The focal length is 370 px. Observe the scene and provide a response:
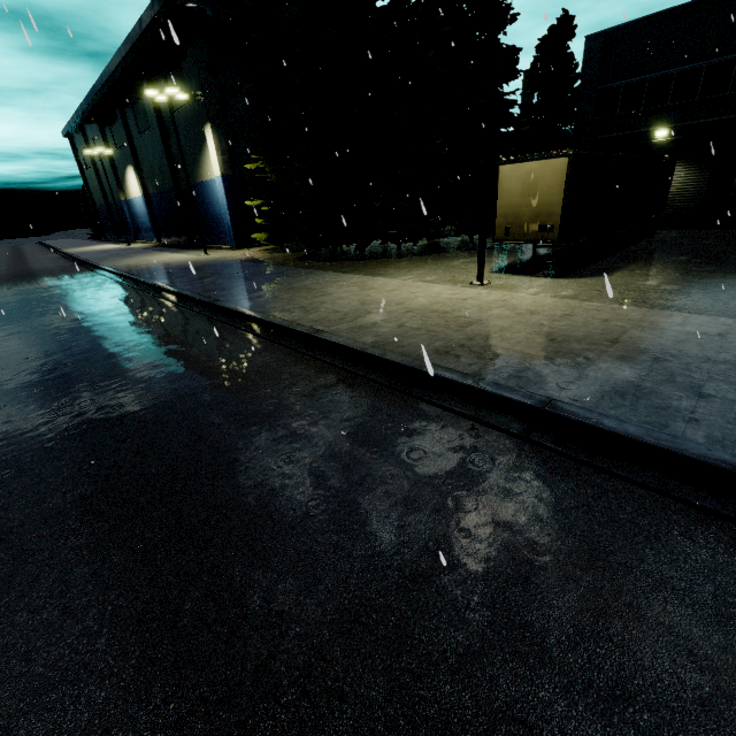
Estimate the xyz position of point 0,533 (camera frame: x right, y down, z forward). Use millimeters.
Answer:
(-3729, 1675, 3734)

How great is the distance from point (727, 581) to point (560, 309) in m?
6.42

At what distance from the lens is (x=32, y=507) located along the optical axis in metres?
4.04

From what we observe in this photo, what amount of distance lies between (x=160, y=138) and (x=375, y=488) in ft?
130

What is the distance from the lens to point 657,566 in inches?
114

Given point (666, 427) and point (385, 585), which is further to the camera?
point (666, 427)

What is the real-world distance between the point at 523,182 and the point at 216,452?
38.6 ft

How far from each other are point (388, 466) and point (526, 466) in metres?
1.52

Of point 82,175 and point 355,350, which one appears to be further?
point 82,175

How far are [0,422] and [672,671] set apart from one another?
28.3ft

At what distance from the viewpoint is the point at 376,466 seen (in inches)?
167

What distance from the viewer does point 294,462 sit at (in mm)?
4414

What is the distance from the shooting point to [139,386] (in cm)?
676

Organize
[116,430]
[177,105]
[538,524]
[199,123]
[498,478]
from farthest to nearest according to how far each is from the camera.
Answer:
1. [177,105]
2. [199,123]
3. [116,430]
4. [498,478]
5. [538,524]

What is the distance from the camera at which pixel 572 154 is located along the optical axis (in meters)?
10.3

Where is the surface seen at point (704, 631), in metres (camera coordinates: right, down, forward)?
(2.25, 1.76, 2.46)

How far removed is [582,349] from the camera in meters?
6.19

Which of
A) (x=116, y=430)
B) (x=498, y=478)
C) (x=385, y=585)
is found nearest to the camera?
(x=385, y=585)

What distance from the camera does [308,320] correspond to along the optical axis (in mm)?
8969

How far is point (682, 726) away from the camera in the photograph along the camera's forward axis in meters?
2.05

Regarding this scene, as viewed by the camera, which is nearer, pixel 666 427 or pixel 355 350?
pixel 666 427

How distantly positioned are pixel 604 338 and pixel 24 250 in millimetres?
73065

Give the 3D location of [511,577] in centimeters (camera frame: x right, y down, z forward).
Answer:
(113, 166, 290)
